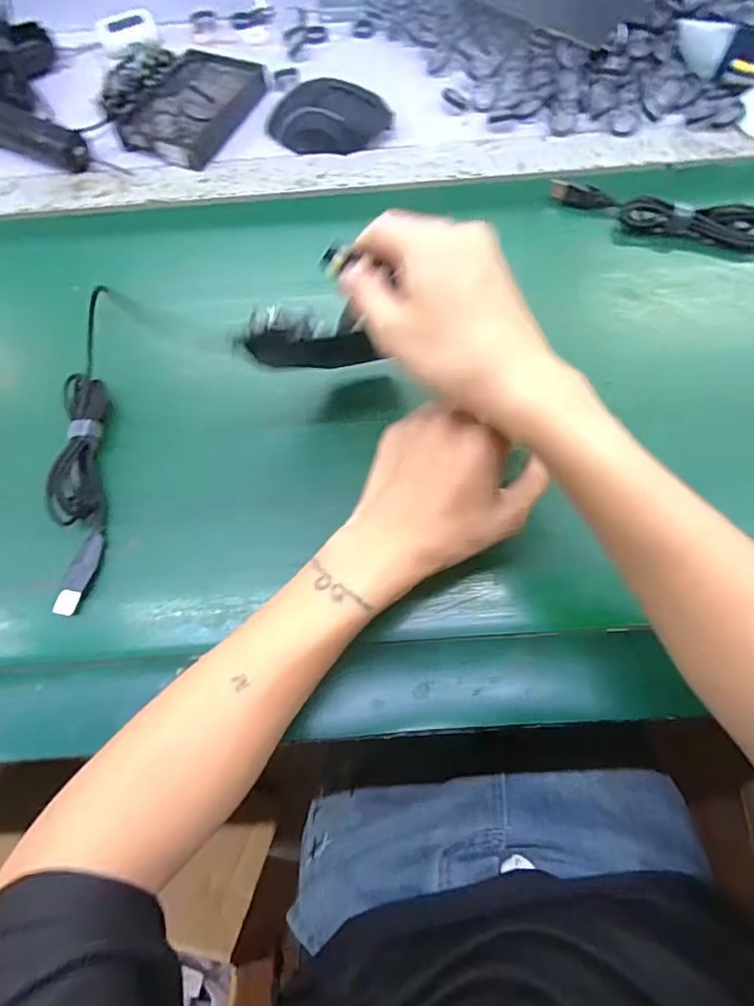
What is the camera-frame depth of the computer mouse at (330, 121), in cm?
49.9
